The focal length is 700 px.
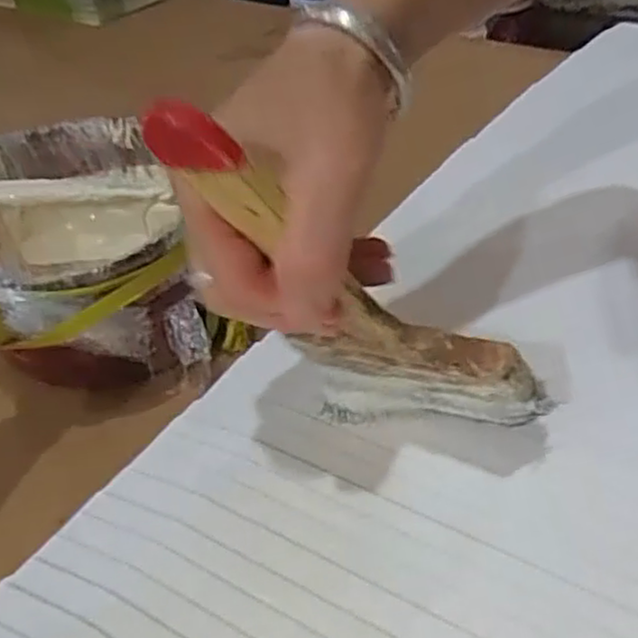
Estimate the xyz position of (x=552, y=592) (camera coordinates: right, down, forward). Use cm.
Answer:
(9.5, 11.1, 27.2)

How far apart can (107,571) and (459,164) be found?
1.303ft

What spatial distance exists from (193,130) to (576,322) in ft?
0.90

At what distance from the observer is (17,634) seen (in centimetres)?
28.6

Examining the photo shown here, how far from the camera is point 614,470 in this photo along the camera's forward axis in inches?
12.38

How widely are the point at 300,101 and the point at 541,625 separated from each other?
214 mm

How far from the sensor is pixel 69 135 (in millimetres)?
509

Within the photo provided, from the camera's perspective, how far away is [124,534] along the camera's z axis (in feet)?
1.04

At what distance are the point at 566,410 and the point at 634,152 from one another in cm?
31.7

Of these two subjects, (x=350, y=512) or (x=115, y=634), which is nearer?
(x=115, y=634)

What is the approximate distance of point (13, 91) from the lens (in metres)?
0.87

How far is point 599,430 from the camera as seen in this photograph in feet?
1.10

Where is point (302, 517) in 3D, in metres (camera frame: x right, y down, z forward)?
(-0.006, 0.089, 0.313)

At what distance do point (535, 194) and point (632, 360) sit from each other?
19.3 cm

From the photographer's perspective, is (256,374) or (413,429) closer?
(413,429)

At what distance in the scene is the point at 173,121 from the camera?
7.81 inches

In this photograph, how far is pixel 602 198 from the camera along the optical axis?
499 mm

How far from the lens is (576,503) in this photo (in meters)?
0.30

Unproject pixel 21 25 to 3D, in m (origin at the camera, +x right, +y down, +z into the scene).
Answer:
(-0.413, -0.412, 1.048)

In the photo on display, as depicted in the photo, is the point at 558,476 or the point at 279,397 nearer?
the point at 558,476

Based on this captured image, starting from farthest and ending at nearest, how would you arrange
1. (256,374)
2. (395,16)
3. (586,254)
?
(586,254), (256,374), (395,16)

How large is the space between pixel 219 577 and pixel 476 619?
0.11 meters

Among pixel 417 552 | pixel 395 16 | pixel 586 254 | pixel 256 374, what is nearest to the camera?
pixel 395 16
